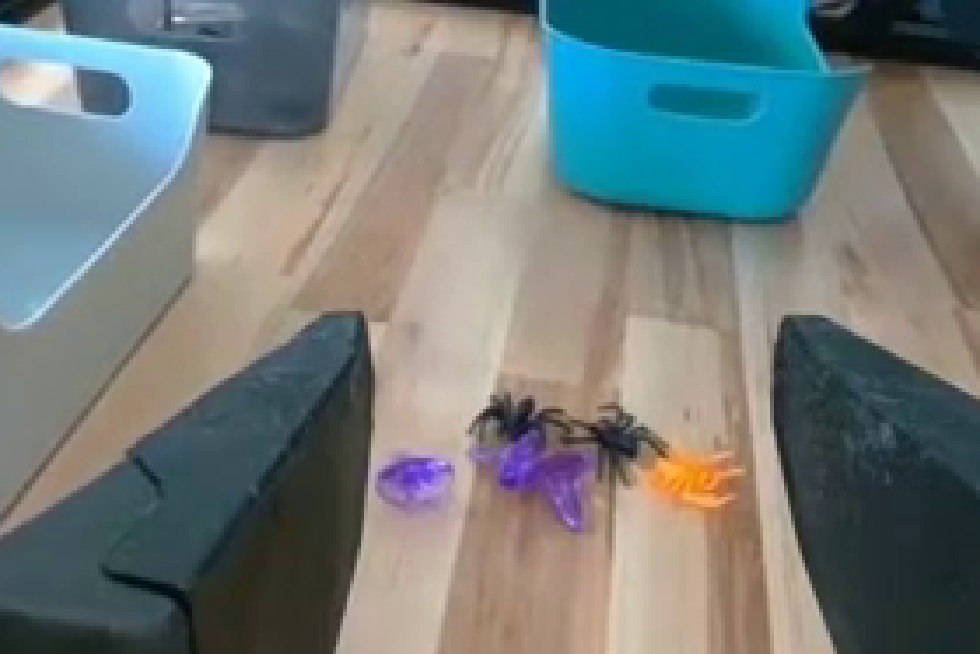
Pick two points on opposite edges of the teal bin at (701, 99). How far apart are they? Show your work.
True size ≈ 12.8 cm
Edge pixels: (552, 59), (854, 95)
Size in the image = √((854 − 552)² + (95 − 59)²) = 304 px
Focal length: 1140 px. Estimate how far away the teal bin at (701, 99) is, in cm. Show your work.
Distance from the camera = focal length × true size ÷ size in the image = 1140 × 12.8 ÷ 304 = 48.0 cm
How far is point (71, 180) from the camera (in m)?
0.45
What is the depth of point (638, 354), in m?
0.42
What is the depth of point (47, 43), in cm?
42.9
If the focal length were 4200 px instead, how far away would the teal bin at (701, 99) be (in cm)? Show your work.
Distance from the camera = focal length × true size ÷ size in the image = 4200 × 12.8 ÷ 304 = 176.8 cm
